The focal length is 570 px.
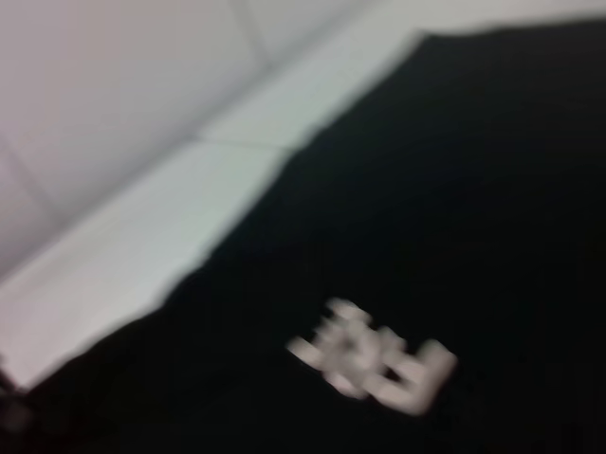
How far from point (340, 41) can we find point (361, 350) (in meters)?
0.749

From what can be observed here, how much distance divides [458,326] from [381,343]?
0.167 feet

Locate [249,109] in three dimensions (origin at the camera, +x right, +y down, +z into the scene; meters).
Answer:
(-0.084, -0.186, 0.911)

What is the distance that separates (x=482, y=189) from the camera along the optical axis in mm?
473

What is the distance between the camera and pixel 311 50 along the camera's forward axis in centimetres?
98.1

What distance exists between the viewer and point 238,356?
0.425 m

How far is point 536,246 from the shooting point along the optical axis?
0.392 m

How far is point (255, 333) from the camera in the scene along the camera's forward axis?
439 millimetres

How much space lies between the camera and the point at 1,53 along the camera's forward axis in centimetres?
71.7

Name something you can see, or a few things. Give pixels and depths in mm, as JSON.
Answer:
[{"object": "bare white wall panel", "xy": [114, 84], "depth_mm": 802}]

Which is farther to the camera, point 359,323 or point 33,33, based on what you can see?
point 33,33

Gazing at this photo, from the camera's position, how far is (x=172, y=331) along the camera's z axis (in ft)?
1.588

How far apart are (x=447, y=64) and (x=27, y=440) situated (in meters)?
0.606

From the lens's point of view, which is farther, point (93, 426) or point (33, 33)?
point (33, 33)

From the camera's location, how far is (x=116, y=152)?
82.5 centimetres

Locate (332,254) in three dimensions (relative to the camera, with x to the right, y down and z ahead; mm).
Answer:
(25, 23, 482)

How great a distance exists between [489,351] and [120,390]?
0.282 meters

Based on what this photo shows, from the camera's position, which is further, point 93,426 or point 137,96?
point 137,96
